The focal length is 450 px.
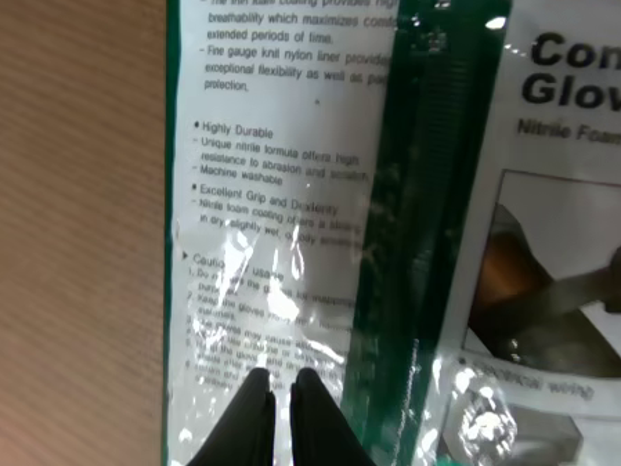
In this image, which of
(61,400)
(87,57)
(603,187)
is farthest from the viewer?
(61,400)

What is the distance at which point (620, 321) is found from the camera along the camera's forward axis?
0.339 ft

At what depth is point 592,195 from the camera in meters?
0.099

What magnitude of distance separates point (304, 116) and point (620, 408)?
9.9 cm

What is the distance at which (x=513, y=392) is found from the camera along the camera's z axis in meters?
0.110

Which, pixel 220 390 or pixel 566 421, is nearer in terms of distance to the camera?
pixel 566 421

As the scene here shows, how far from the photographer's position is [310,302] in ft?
0.386

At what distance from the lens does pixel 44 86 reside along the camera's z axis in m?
0.124

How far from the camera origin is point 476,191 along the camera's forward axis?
0.338 feet

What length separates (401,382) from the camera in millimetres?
114

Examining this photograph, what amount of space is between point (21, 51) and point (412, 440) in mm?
152

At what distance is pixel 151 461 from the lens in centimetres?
15.0

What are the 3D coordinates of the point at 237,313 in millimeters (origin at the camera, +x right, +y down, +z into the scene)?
(-21, 22, 125)

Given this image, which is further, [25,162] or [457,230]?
[25,162]

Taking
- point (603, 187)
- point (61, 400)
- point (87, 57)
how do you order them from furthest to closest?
point (61, 400) → point (87, 57) → point (603, 187)

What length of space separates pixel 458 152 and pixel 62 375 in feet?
0.472

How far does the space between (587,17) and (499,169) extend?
0.033 meters

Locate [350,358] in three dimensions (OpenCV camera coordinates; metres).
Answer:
(0.010, 0.033, 0.117)

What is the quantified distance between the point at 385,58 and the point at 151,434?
0.136 m

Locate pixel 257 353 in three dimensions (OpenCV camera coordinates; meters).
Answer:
(-0.015, 0.034, 0.125)

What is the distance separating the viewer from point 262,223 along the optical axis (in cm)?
11.6

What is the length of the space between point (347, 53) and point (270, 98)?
0.068 feet

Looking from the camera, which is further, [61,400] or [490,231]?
[61,400]
